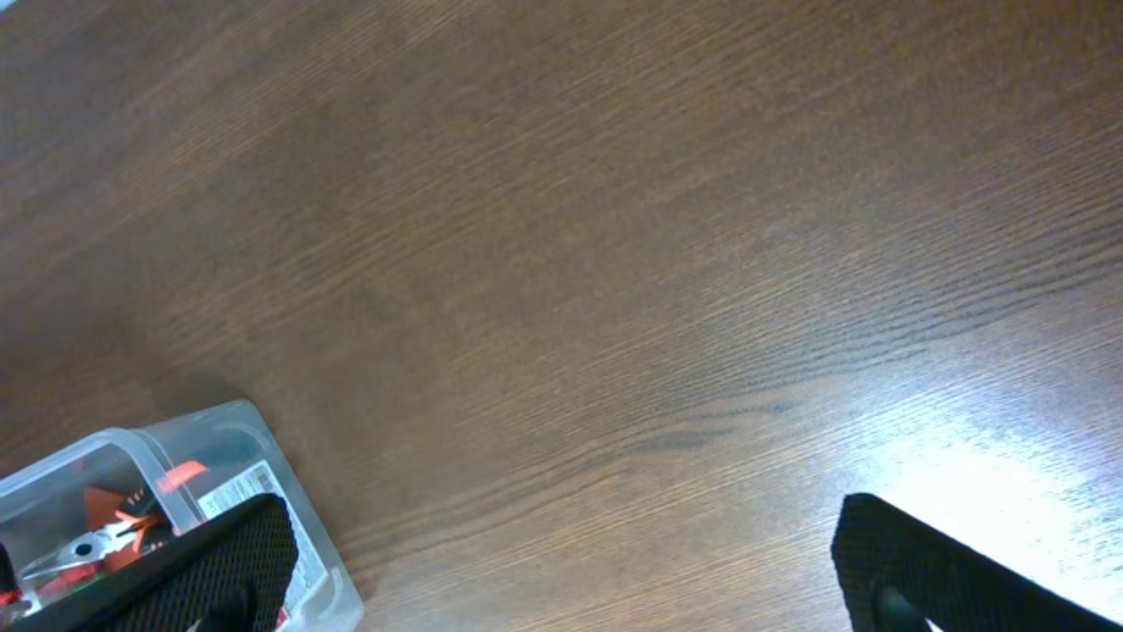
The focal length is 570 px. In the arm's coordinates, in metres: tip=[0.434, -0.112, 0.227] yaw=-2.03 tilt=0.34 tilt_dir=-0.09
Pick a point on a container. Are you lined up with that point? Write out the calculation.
Container: pixel (220, 438)
Going straight down, the gripper lands at: (610, 328)
Offset right in the picture ≈ -0.214 m
Offset up in the picture ≈ -0.060 m
Picture right, in the arm's axes = (cos(yaw), sin(yaw)) = (cos(-2.03), sin(-2.03)) = (-0.443, -0.896)
Picture up, in the arm's axes = (-sin(yaw), cos(yaw)) = (0.896, -0.443)
Move = offset right × picture right + offset up × picture up = -0.214 × (-0.443, -0.896) + (-0.060) × (0.896, -0.443) = (0.041, 0.218) m
Goal = tip + move = (0.434, -0.112) + (0.041, 0.218) = (0.475, 0.106) m
Distance to move = √(0.041² + 0.218²) = 0.222 m
Lined up (within 0.02 m)? 0.222 ≥ 0.02, so no
